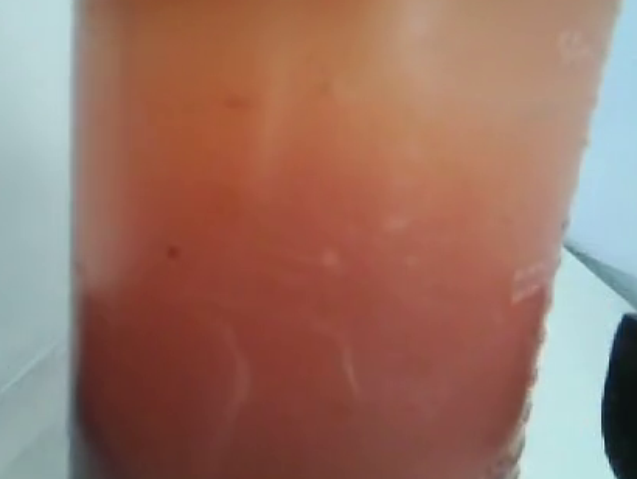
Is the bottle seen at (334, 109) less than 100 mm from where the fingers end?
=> Yes
